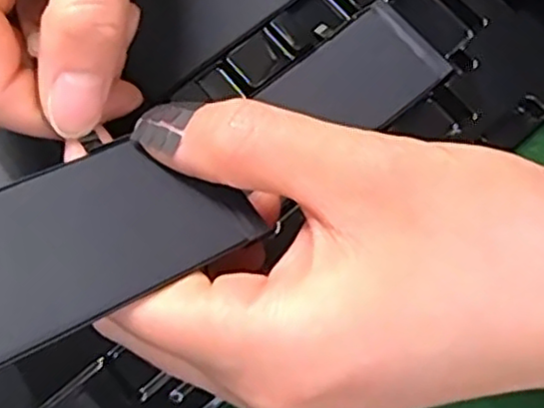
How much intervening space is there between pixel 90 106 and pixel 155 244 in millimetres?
39

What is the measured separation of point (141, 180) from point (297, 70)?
0.357 feet

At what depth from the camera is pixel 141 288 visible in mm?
152

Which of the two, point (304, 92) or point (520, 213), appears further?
point (304, 92)

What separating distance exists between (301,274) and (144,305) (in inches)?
1.34

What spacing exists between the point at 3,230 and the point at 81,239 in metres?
0.02

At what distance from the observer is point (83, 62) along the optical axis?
0.530 feet

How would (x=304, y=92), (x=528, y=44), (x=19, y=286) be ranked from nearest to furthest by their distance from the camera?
(x=19, y=286) < (x=304, y=92) < (x=528, y=44)

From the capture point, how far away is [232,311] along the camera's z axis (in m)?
0.15

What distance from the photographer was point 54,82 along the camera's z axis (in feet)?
0.53

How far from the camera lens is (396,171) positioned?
5.92 inches

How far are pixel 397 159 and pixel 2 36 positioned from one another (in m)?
0.10

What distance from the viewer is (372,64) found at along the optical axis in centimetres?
26.3

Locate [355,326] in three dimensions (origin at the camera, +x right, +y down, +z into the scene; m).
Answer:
(0.016, 0.024, 0.145)

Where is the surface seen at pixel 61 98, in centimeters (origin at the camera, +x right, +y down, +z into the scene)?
(-5.1, -2.6, 16.3)

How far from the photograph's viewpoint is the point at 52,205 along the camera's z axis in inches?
6.15

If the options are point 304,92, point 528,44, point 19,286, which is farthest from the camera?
point 528,44

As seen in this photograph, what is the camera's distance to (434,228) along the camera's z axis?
0.15 m

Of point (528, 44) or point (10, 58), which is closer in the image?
point (10, 58)

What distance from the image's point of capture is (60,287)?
0.15 m

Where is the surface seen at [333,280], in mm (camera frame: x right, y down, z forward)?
(12, 15, 149)

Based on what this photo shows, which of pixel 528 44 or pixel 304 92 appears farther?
pixel 528 44

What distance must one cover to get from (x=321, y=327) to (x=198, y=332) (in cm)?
2.5
